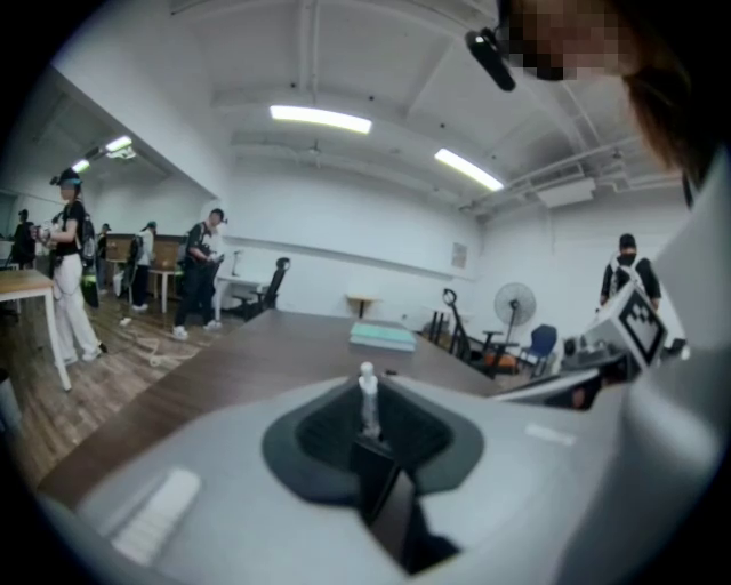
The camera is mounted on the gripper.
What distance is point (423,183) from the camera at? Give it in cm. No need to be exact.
Approx. 289 cm
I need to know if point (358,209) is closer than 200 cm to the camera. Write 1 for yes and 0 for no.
0
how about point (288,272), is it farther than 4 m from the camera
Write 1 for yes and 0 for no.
0
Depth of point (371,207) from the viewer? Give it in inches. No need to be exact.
Approx. 120 in
